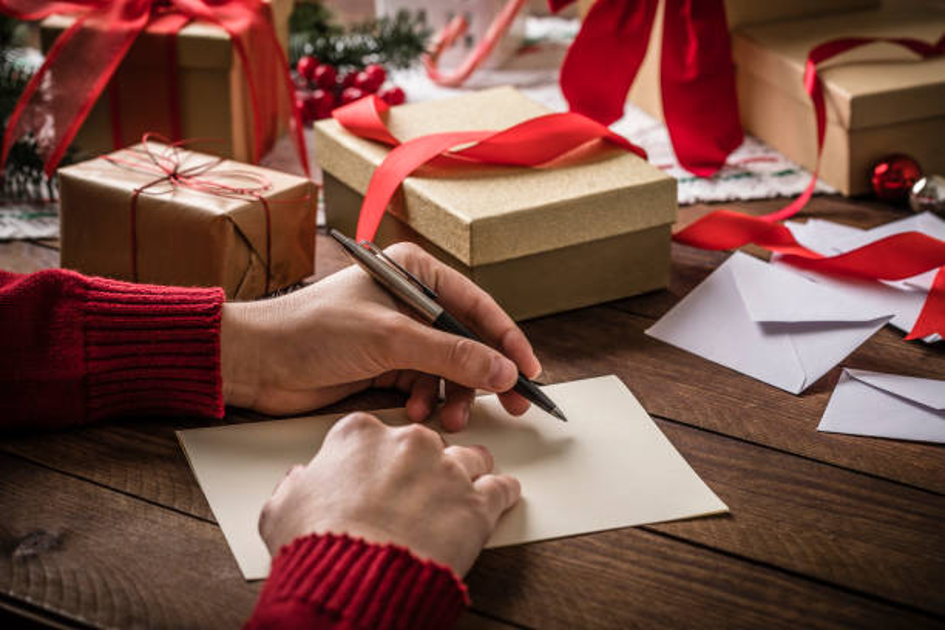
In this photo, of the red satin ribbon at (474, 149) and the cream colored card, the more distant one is the red satin ribbon.
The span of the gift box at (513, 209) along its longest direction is 7.5 in.
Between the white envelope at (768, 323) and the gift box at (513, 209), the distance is 5.6 in.
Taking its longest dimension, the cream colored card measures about 8.4 in.
